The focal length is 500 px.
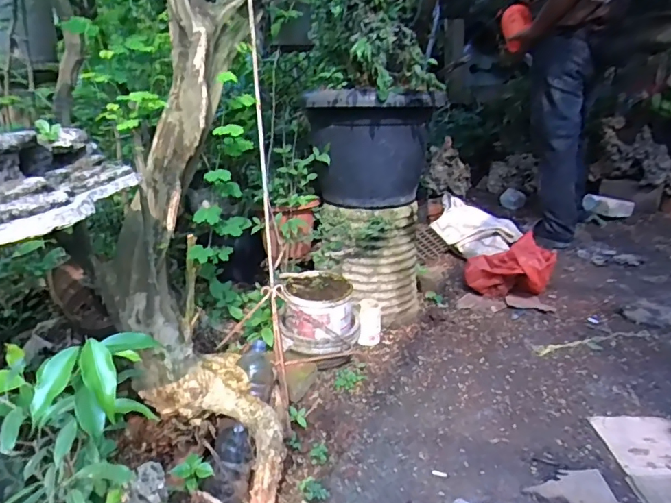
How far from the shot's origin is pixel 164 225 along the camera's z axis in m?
0.854

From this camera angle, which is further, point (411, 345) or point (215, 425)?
point (411, 345)

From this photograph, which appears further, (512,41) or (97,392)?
(512,41)

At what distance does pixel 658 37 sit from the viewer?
163.8cm

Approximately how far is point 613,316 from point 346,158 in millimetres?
939

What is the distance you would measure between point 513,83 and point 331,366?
6.095ft

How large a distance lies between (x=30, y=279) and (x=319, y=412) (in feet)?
3.090

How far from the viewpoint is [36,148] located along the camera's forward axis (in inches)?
20.82

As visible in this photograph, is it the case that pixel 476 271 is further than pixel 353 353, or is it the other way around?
pixel 476 271

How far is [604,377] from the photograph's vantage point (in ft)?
4.117

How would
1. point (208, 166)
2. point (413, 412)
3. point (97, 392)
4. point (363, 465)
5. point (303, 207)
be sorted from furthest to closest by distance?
point (208, 166), point (303, 207), point (413, 412), point (363, 465), point (97, 392)

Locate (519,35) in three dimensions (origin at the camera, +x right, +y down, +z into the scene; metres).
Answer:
(0.632, -0.740, 1.705)

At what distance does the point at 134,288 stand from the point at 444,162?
5.525 feet

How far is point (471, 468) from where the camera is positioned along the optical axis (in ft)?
3.214

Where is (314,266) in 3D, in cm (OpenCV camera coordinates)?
(-6.0, 4.2, 141.8)

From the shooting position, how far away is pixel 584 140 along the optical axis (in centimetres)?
214.4

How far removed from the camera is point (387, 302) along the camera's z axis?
1.458 m

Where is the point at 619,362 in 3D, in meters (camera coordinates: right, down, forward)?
(0.743, 0.291, 1.299)

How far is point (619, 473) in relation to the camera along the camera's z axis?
37.90 inches

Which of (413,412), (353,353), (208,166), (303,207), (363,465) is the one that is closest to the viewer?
(363,465)

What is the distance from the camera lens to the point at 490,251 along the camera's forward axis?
72.60 inches

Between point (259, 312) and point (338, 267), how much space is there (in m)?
0.272

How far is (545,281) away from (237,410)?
1.068 metres
